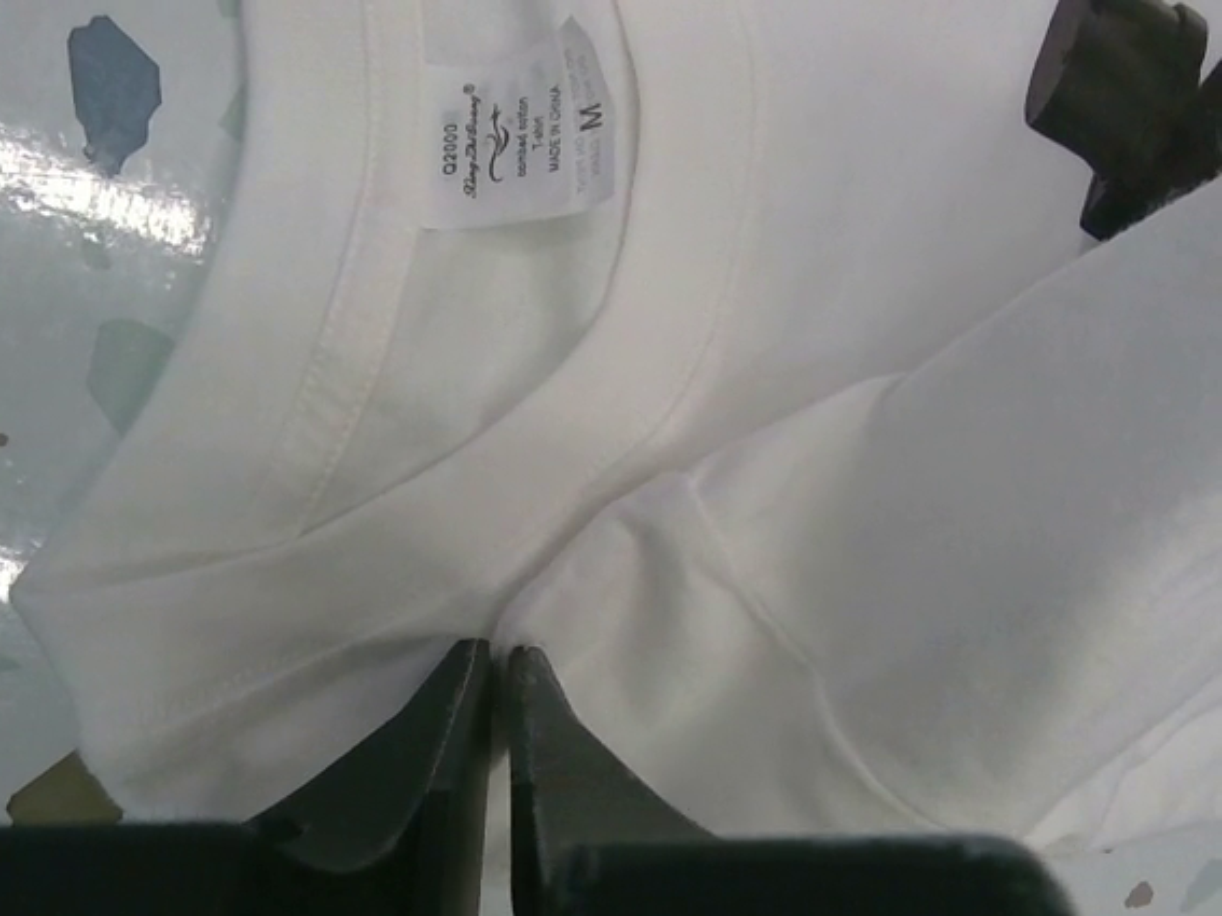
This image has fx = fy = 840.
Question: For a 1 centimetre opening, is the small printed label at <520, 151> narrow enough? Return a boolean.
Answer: false

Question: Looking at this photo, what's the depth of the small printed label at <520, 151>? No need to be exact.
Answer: 13 centimetres

